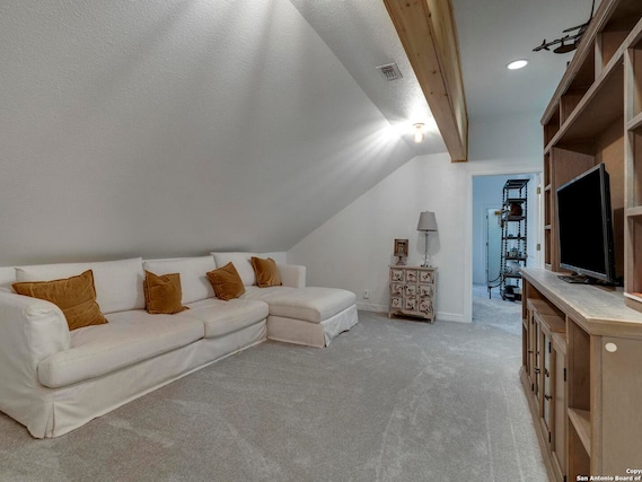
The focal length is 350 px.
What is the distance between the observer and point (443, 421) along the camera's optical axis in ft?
6.83

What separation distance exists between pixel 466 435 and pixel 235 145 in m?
2.51

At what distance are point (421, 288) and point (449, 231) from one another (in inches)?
34.3

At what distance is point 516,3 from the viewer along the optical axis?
2155mm

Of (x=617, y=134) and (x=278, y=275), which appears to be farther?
(x=278, y=275)

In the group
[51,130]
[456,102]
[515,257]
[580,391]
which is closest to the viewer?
[580,391]

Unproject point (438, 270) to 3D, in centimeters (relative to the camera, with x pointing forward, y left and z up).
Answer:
(473, -159, -40)

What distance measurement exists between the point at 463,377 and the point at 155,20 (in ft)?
10.1

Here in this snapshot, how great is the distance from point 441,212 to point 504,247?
11.8 ft

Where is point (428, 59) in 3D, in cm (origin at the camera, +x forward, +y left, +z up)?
(193, -59, 101)

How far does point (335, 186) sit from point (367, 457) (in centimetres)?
322

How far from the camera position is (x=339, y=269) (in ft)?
17.8

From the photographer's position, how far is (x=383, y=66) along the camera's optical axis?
8.11ft

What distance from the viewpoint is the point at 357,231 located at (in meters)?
5.28

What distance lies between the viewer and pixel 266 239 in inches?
194

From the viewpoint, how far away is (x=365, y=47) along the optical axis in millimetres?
2275

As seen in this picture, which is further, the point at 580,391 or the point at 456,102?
the point at 456,102

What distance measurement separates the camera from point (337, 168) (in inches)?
157

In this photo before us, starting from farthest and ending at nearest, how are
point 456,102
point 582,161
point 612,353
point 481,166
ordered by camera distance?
1. point 481,166
2. point 456,102
3. point 582,161
4. point 612,353

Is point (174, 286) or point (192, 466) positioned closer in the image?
point (192, 466)

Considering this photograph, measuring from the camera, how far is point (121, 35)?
1.60m

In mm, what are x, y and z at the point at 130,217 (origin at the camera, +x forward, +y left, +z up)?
(2826, 1581, 197)

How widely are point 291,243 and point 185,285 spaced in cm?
230
